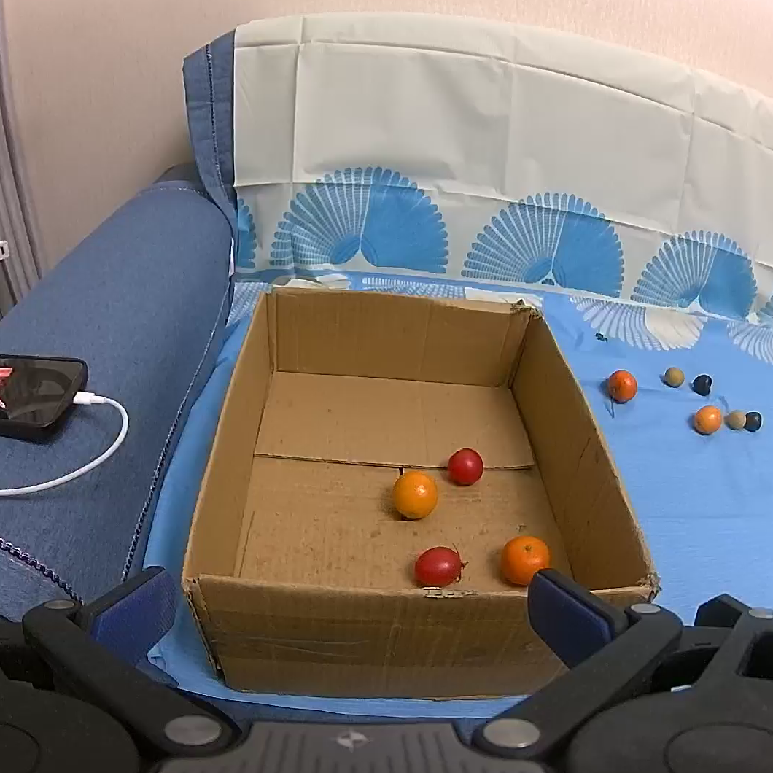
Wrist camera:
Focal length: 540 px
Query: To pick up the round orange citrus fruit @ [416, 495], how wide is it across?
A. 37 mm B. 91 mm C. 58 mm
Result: A
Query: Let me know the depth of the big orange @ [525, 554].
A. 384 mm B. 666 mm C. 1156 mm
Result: A
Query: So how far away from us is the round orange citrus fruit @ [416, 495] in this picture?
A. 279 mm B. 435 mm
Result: B
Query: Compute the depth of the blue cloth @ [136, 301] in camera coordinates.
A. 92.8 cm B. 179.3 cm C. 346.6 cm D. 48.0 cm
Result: D
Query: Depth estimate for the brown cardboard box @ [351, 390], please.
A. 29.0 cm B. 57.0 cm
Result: B
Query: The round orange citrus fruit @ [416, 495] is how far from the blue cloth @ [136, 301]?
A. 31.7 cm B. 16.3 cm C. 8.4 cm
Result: A
